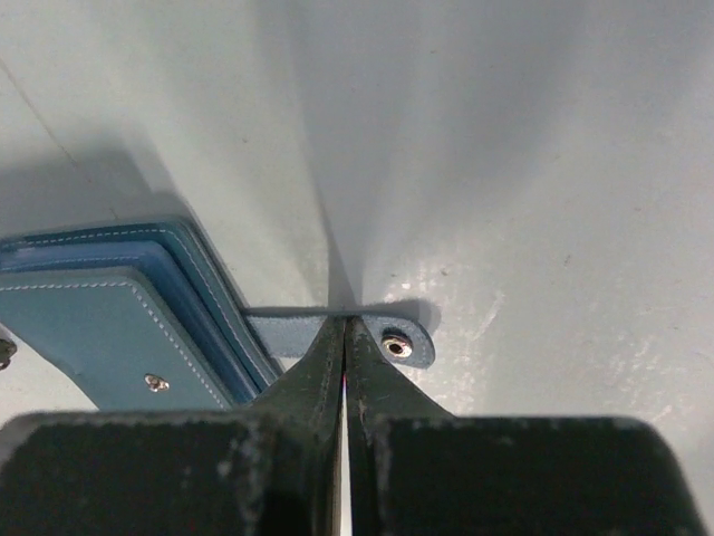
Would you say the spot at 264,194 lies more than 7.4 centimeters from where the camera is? yes
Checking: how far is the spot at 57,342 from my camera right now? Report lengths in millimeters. It's about 149 millimeters away.
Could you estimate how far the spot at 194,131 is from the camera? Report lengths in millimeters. It's 110 millimeters away.
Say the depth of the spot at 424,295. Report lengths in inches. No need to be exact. 5 inches or so.
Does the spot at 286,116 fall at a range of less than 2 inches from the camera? no
